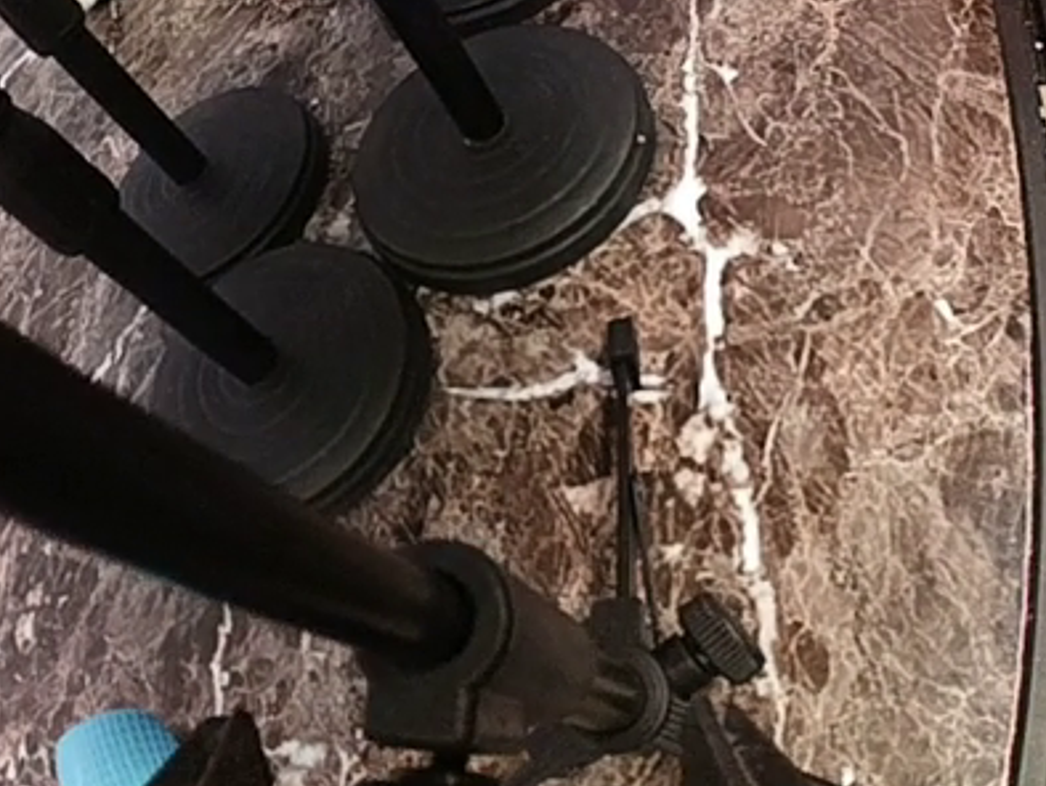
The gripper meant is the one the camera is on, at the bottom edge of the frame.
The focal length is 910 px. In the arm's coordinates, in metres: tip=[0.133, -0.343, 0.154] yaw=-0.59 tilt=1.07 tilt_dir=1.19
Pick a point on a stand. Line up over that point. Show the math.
Stand: at (513, 654)
Going straight down, the gripper lands at: (472, 754)
Error right in the picture ≈ 0.008 m
Error up in the picture ≈ 0.010 m
Picture right, in the arm's axes = (cos(yaw), sin(yaw)) = (cos(-0.59), sin(-0.59)) = (0.831, -0.556)
Picture up, in the arm's axes = (-sin(yaw), cos(yaw)) = (0.556, 0.831)
Move = error right * picture right + error up * picture up = 0.008 * (0.831, -0.556) + 0.010 * (0.556, 0.831) = (0.012, 0.004) m
Target = tip + move = (0.133, -0.343) + (0.012, 0.004) = (0.145, -0.339) m
Distance to move = sqrt(0.012^2 + 0.004^2) = 0.013 m
Lined up already (within 0.02 m)? 0.013 < 0.02, so yes
